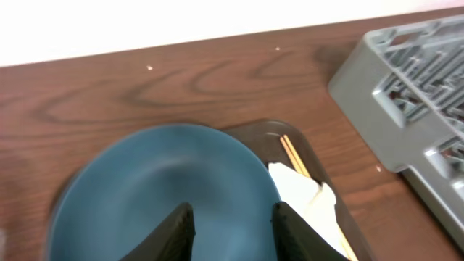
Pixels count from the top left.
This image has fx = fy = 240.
Tell me the distance between the camera and the black tray at (258, 134).
Approximately 326 mm
how far ahead of the gripper tips is the smooth dark-blue plate at (177, 163) along its axis
Approximately 151 mm
what's the side-to-side gap from the fingers to the smooth dark-blue plate at (177, 163)
62 mm left
Does the black tray at (258, 134) lie on the left-hand or right-hand side of the gripper?
Right
